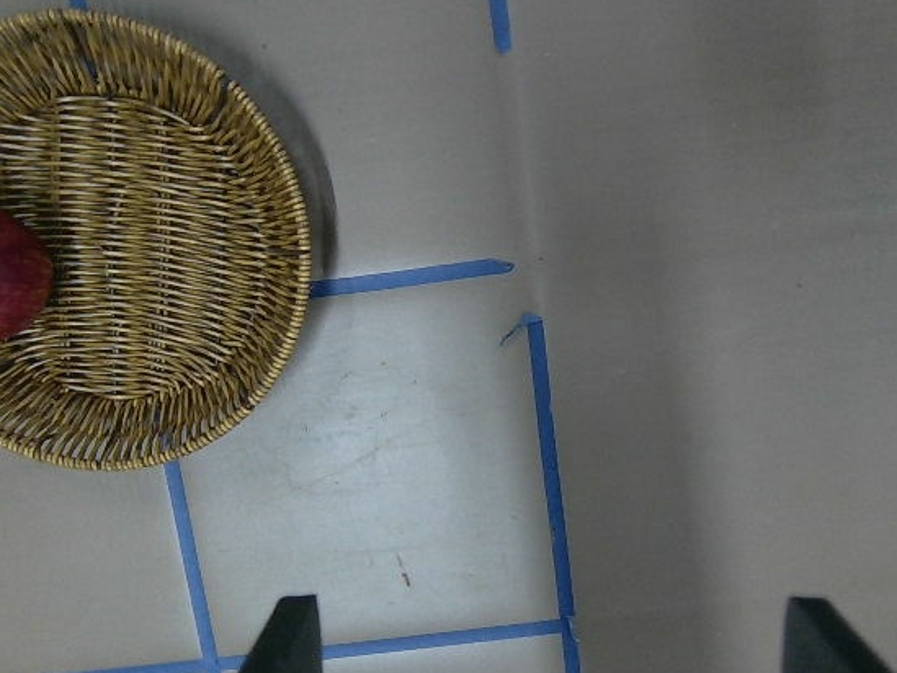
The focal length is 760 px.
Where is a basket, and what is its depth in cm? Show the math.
Position in the image: (93, 124)
Endpoints: (128, 20), (128, 467)
Apparent size = 467 - 20 = 447 px
Actual size ≈ 24.5 cm
Depth = focal length × actual size / apparent size = 760 × 24.5 / 447 = 41.7 cm
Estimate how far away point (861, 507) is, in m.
0.481
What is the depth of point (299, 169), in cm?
44.9
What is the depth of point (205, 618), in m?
0.503
